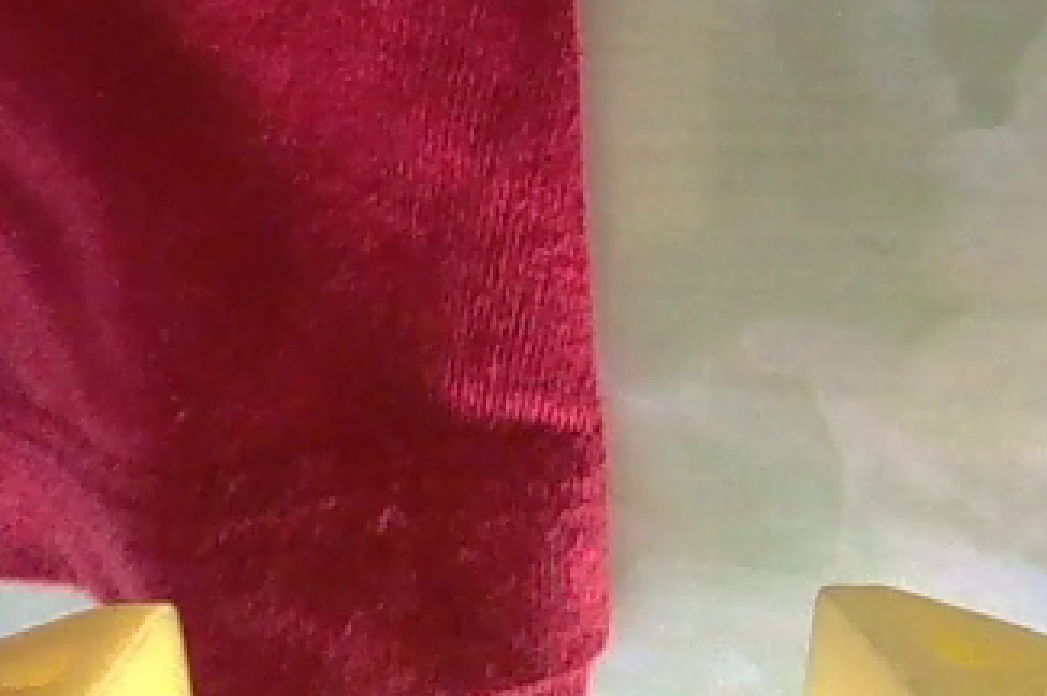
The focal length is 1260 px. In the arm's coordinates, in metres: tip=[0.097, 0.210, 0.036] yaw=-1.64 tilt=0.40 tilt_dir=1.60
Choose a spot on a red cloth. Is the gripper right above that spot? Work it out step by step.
Red cloth: at (11, 136)
Where the gripper would land: (579, 495)
Error right in the picture ≈ -0.048 m
Error up in the picture ≈ 0.030 m
Picture right, in the arm's axes = (cos(yaw), sin(yaw)) = (cos(-1.64), sin(-1.64)) = (-0.069, -0.998)
Picture up, in the arm's axes = (-sin(yaw), cos(yaw)) = (0.998, -0.069)
Move = error right * picture right + error up * picture up = -0.048 * (-0.069, -0.998) + 0.030 * (0.998, -0.069) = (0.033, 0.046) m
Target = tip + move = (0.097, 0.210) + (0.033, 0.046) = (0.130, 0.256) m
Length of the move = sqrt(0.033^2 + 0.046^2) = 0.057 m
Lined up (within 0.02 m)? 0.057 >= 0.02, so no
